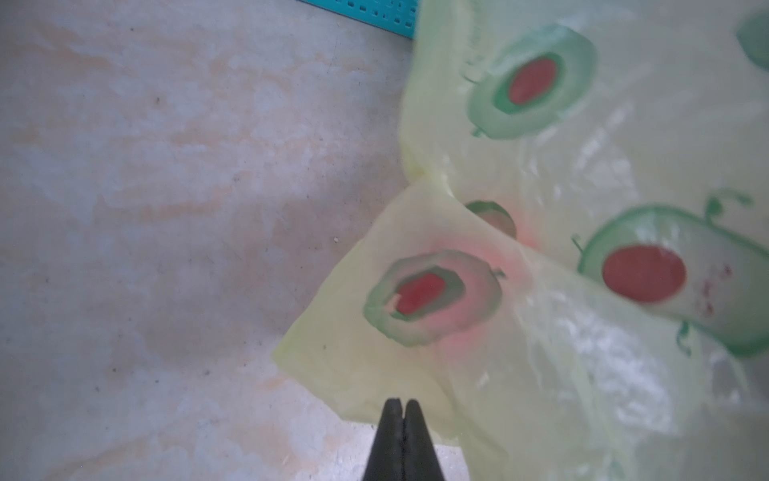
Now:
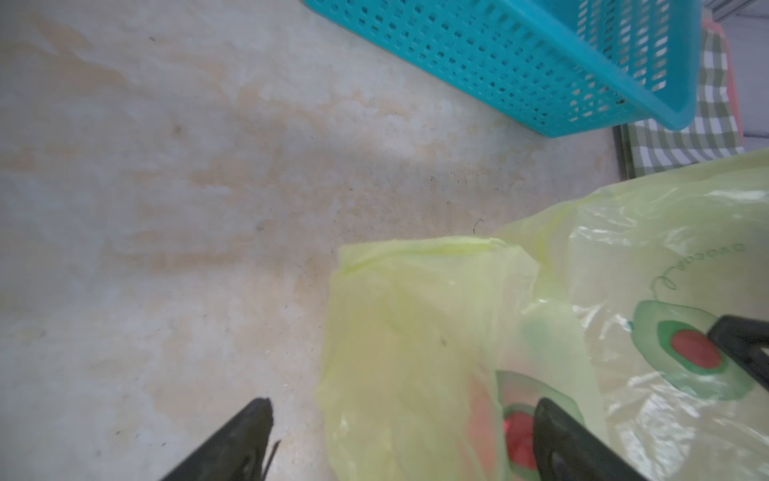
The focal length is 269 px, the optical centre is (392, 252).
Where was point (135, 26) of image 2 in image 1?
[117, 21]
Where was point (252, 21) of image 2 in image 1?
[217, 6]
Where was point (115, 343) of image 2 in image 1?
[109, 286]
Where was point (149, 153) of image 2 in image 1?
[134, 121]
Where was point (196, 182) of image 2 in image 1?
[175, 143]
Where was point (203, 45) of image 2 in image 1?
[176, 30]
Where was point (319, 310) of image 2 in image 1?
[300, 252]
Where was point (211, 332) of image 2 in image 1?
[197, 274]
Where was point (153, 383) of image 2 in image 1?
[145, 322]
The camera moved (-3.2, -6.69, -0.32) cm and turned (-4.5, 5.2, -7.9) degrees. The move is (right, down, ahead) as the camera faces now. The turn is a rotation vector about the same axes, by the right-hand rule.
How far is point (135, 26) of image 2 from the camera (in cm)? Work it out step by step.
In image 1: (117, 21)
Lens distortion: small, but non-square pixels can throw off triangulation
Estimated depth: about 16.7 cm
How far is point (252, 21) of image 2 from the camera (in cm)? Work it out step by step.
In image 1: (217, 6)
Lens distortion: small, but non-square pixels can throw off triangulation
Estimated depth: about 19.2 cm
